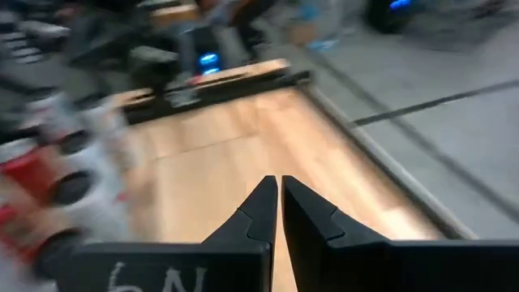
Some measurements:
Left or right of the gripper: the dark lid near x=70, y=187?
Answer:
Left.
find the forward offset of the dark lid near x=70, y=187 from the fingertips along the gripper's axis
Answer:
7.1 in.
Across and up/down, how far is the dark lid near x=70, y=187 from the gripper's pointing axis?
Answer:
9.4 in to the left, 4.1 in down.
